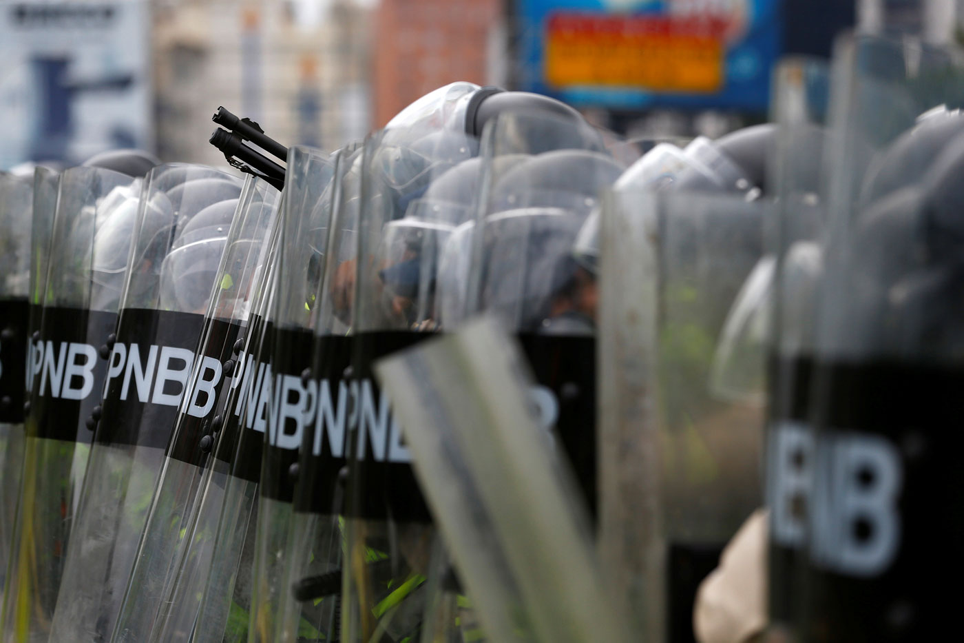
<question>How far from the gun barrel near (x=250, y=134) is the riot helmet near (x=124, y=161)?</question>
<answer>approx 145 cm</answer>
